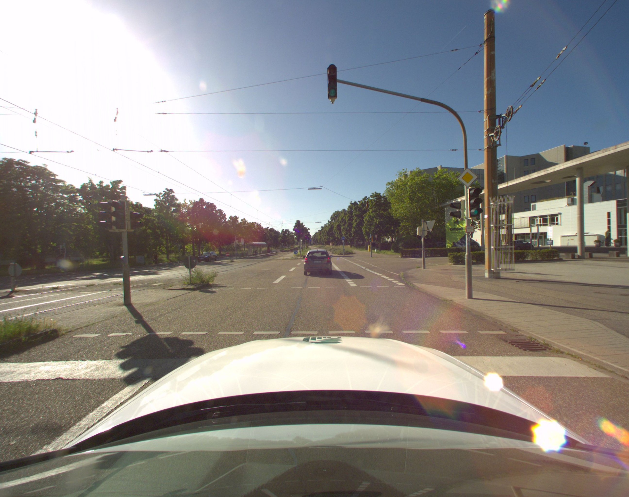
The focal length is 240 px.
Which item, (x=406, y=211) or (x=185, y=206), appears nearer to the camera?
(x=406, y=211)

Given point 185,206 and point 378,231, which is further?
point 185,206

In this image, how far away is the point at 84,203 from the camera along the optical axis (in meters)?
29.4

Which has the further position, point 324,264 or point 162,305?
point 324,264

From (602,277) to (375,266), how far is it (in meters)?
11.8

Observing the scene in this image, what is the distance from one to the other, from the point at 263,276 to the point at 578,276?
50.2ft

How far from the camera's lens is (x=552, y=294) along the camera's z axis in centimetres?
677

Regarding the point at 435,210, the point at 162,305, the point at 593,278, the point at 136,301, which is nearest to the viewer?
the point at 162,305

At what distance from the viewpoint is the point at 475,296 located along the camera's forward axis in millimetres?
7153

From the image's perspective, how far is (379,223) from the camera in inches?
1554

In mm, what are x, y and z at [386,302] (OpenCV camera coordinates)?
(1910, 1555, 6631)

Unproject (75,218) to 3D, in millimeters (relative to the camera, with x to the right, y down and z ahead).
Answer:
(-29671, -3446, 28652)

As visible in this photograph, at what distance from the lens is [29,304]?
774 centimetres

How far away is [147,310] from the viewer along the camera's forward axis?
6431 millimetres

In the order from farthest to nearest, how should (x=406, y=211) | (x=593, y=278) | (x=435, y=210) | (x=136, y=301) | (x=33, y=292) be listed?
(x=435, y=210) > (x=406, y=211) > (x=33, y=292) > (x=593, y=278) > (x=136, y=301)

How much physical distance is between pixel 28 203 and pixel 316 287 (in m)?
35.0

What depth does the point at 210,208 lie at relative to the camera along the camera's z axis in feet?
191

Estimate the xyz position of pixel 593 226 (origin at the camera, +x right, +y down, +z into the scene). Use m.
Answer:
(50.91, -3.84, 43.64)

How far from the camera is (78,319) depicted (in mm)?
5543

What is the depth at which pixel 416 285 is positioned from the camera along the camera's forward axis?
9.72 metres

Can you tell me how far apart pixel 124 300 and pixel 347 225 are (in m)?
57.6

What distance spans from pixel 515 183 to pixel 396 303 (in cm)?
2796

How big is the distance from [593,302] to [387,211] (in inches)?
1512
